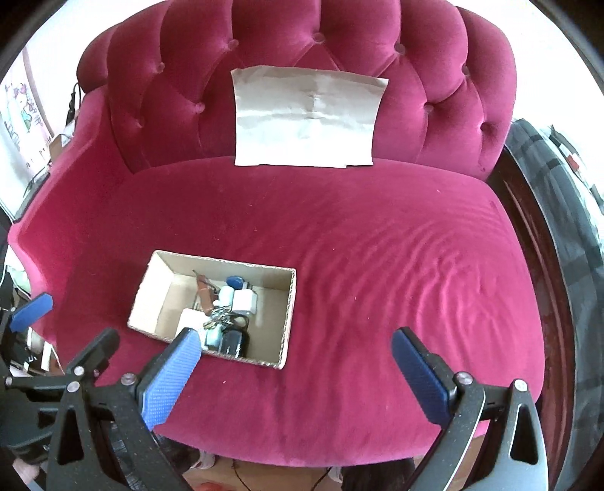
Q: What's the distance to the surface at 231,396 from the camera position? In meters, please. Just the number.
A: 0.265
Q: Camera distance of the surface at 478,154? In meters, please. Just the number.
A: 0.420
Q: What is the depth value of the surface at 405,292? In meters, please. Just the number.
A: 0.340
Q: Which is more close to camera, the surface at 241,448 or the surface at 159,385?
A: surface at 159,385
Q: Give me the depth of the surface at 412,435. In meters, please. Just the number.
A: 0.227
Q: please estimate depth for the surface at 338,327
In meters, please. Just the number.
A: 0.315
